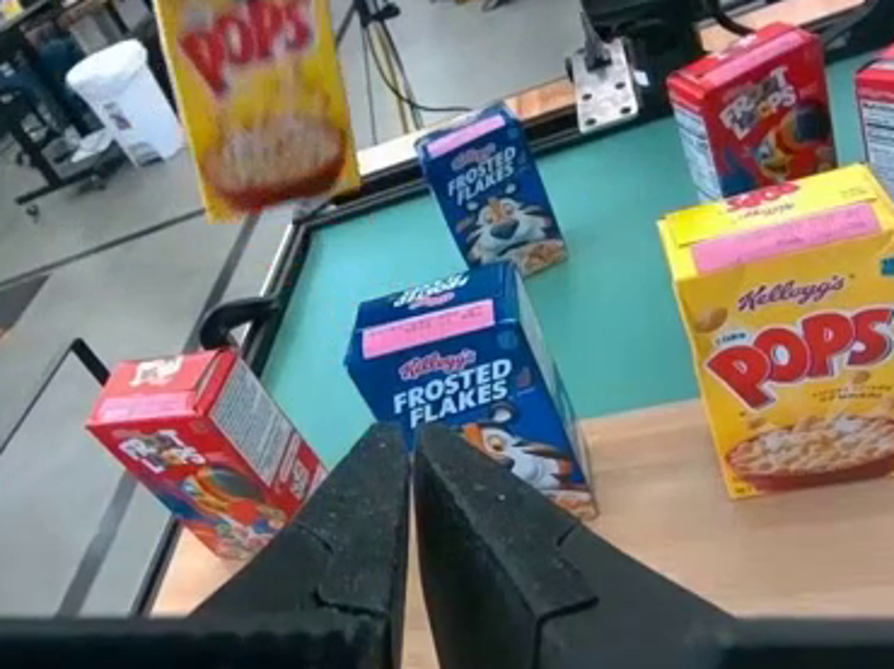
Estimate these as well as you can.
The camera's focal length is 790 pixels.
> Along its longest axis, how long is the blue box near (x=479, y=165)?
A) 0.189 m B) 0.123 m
B
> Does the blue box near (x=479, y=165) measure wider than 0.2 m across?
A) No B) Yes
A
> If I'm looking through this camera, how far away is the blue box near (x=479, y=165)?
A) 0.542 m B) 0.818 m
A
